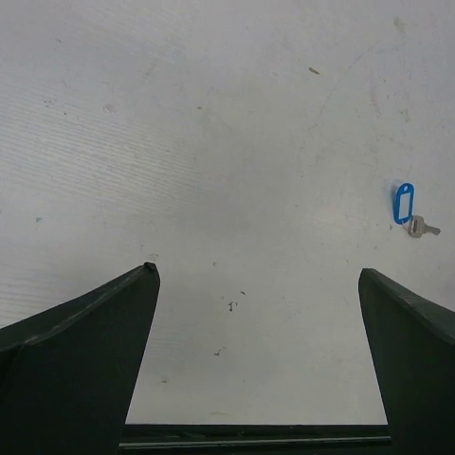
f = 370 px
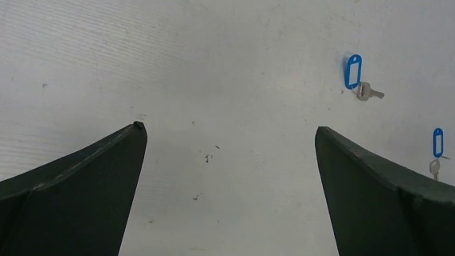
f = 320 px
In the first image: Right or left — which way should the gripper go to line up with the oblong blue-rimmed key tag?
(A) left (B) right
(B)
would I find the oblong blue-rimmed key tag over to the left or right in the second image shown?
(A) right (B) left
(A)
